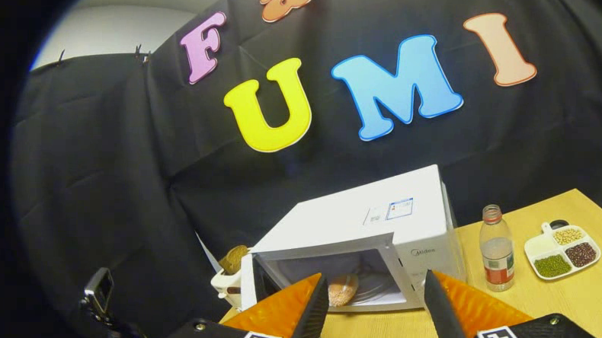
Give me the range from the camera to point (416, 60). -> Seen from the camera, point (416, 60) lies at a depth of 60.2cm.
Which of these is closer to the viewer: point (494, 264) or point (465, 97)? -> Comparing how far point (494, 264) and point (465, 97) are from the camera, the nearer is point (494, 264).
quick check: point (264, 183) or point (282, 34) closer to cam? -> Looking at point (264, 183) and point (282, 34), what sits nearer the lens is point (282, 34).
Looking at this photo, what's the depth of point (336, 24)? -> The distance from the camera to point (336, 24) is 66.4cm.
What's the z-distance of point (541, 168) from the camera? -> The photo places point (541, 168) at a depth of 49.9cm.
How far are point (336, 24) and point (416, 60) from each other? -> A straight line from point (336, 24) to point (416, 60) would be 28.0cm long.
